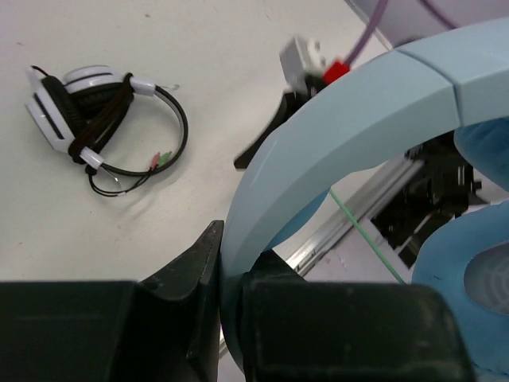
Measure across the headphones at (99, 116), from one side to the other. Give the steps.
Physical size ~ 14.4 cm
Edge pixels: (63, 151), (139, 78)
Apparent size = sqrt((139 - 63)**2 + (151 - 78)**2) = 105 px
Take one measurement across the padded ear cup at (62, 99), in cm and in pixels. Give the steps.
Physical size ~ 7.8 cm
Edge pixels: (47, 76), (81, 130)
Apparent size = sqrt((81 - 47)**2 + (130 - 76)**2) = 64 px
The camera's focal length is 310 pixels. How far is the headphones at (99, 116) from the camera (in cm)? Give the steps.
Depth = focal length * physical size / apparent size = 310 * 14.4 / 105 = 42.5 cm
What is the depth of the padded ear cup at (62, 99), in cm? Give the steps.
Depth = focal length * physical size / apparent size = 310 * 7.8 / 64 = 37.8 cm
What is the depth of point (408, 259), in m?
0.561
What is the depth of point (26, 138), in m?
0.451
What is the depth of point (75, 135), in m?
0.397
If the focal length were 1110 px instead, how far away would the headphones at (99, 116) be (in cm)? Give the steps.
Depth = focal length * physical size / apparent size = 1110 * 14.4 / 105 = 152.2 cm
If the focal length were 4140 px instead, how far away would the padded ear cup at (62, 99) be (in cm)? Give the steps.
Depth = focal length * physical size / apparent size = 4140 * 7.8 / 64 = 504.6 cm
